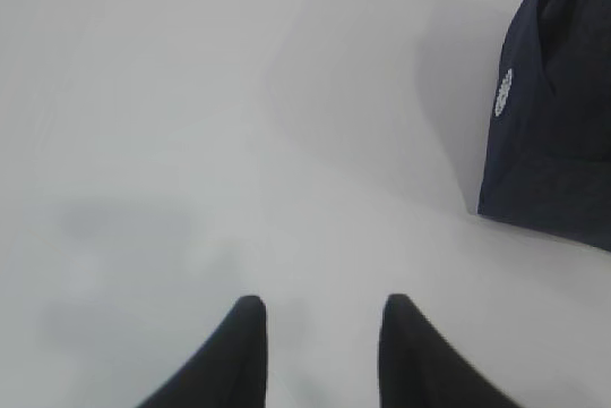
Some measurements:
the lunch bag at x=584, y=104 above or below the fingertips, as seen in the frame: above
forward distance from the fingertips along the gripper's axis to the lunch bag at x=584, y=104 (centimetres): 20.7
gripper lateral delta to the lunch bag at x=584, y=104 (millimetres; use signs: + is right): 147
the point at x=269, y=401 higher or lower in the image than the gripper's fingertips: lower
